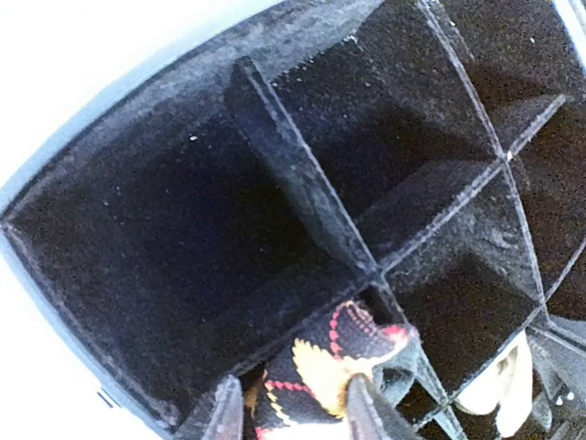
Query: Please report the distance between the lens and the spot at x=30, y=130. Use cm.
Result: 12.0 cm
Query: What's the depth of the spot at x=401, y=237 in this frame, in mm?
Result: 105 mm
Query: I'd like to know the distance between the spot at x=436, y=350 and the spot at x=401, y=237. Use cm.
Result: 7.9 cm
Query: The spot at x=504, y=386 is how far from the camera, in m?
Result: 0.127 m
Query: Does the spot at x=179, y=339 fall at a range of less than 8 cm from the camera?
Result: no
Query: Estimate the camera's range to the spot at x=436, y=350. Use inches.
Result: 5.5 in
